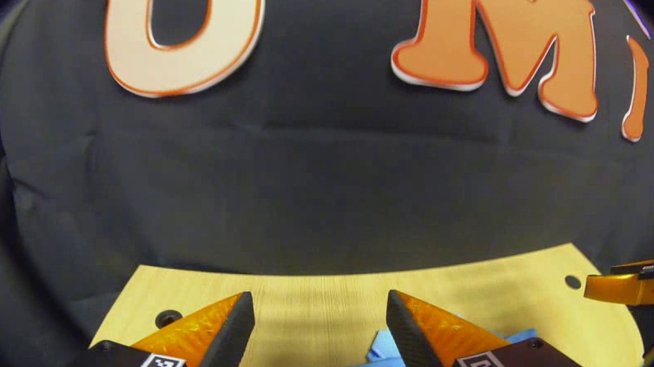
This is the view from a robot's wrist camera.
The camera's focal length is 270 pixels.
Question: Can you tell me whether the surface at column 541, row 257 or the surface at column 472, row 86 is closer to the camera?
Answer: The surface at column 472, row 86

Question: Can you tell me whether the surface at column 179, row 137 or the surface at column 186, row 310 is closer to the camera?
Answer: The surface at column 179, row 137

Question: Can you tell how far the surface at column 293, row 239 is from the camera?
Answer: Approximately 15.7 inches

Question: the depth at the surface at column 271, row 246?
Answer: Approximately 16.1 inches

